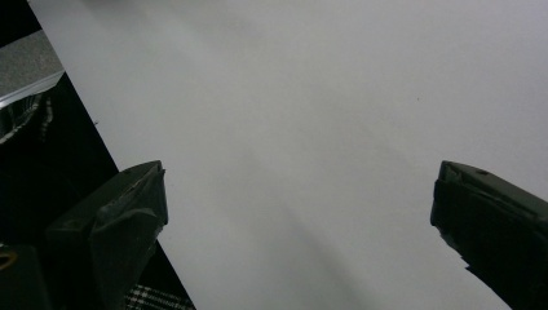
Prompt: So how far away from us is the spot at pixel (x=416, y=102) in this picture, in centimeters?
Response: 21.5 cm.

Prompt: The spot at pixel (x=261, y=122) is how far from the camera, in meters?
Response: 0.209 m from the camera.

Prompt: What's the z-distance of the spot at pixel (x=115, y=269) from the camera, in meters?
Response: It's roughly 0.063 m from the lens.

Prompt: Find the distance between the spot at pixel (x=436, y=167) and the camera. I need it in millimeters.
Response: The camera is 188 mm from the spot at pixel (x=436, y=167).

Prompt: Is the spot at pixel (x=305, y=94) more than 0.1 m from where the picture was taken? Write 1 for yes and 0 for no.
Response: 1

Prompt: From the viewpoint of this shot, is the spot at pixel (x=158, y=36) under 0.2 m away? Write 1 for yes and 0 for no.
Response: 0

